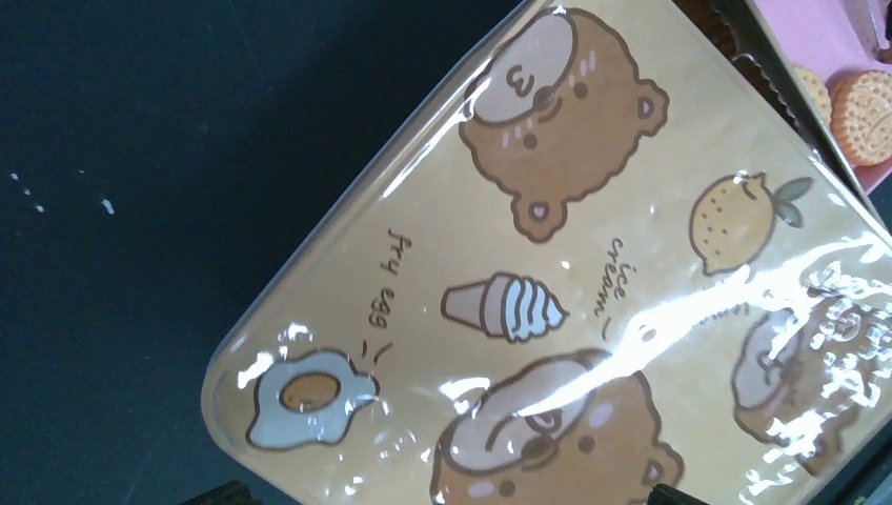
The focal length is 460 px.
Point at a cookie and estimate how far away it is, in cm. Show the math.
Position in the image: (863, 94)
Edge pixels: (861, 73), (861, 165)
Size in pixels = 165 − 73 = 92 px
Physical size ≈ 4.6 cm
Depth = focal length × physical size ÷ size in pixels = 460 × 4.6 ÷ 92 = 23.0 cm
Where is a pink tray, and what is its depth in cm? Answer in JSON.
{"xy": [809, 25], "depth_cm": 22.6}
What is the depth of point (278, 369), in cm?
12.4
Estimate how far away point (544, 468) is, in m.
0.15
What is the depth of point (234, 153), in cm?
17.1
